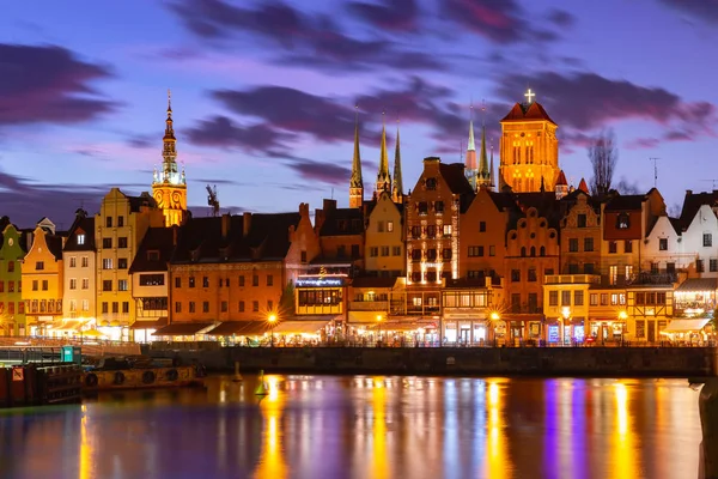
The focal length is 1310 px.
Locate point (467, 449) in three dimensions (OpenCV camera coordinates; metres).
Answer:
(4.21, 8.17, 51.00)

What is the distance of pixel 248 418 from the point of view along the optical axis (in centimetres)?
6331

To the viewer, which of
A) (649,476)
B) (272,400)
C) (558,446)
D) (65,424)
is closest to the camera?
(649,476)

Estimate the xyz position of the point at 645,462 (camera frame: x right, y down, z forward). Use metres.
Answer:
(10.21, 7.95, 46.69)

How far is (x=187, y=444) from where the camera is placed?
53.8m

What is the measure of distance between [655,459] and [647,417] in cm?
1349

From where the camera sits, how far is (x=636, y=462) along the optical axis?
153 feet

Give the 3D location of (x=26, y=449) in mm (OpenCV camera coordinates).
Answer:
(-13338, 8435, 52656)

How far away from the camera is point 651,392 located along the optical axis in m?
73.2

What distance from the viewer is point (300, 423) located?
61094 millimetres

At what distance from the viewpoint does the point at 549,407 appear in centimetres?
6594

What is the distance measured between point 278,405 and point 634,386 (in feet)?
72.0

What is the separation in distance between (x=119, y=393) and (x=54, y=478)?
109 feet

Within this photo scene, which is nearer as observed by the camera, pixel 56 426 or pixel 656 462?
pixel 656 462

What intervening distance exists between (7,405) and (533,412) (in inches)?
1075

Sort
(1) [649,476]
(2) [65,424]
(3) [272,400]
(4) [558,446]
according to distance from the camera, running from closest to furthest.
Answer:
(1) [649,476]
(4) [558,446]
(2) [65,424]
(3) [272,400]

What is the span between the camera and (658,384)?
78.1m

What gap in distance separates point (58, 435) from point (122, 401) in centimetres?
1623

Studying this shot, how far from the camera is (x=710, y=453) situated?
21.1m

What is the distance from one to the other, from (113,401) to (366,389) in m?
15.3

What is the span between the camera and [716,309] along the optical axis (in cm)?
7988

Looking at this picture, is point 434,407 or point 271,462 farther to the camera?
point 434,407

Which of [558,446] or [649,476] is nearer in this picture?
[649,476]
